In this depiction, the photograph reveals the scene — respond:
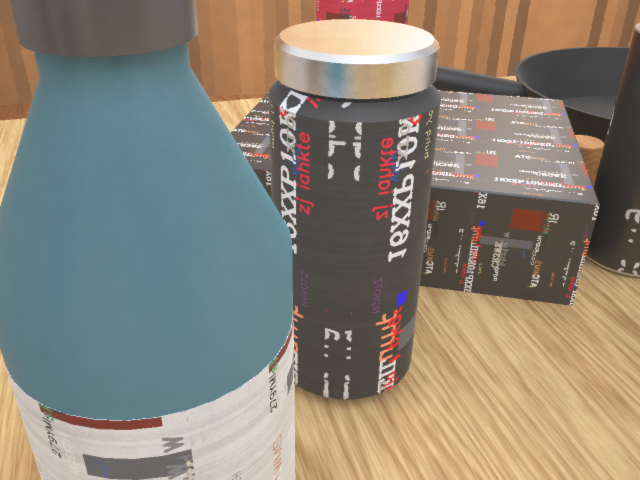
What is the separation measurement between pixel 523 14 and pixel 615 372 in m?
2.86

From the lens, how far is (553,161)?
13.45 inches

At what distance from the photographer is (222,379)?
0.12 meters

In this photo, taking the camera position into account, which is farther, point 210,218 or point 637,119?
point 637,119

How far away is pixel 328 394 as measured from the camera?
26.3 centimetres

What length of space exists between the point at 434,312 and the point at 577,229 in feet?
0.27

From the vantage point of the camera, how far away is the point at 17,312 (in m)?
0.11

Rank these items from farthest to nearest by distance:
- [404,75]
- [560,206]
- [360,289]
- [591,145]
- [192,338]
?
[591,145] > [560,206] > [360,289] > [404,75] > [192,338]

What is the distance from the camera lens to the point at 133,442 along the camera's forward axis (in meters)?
0.12

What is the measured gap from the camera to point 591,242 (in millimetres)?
360

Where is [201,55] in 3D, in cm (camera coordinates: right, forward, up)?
(-50.2, 267.0, 78.1)

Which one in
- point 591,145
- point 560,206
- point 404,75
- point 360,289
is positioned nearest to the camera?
point 404,75

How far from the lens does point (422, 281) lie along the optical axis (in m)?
0.34

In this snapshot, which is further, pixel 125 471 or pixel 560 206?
pixel 560 206

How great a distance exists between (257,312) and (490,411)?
18.0 cm

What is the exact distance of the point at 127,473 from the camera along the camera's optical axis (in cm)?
12.3

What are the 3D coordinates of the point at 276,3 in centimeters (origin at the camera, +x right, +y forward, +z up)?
(-18.1, 261.7, 98.1)

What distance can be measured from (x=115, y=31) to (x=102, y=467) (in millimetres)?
81

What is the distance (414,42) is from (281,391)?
0.13 metres

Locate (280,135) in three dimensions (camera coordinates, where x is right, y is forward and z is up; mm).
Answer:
(-14, 219, 36)

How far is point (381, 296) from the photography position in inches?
9.42

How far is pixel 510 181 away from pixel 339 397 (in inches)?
5.57
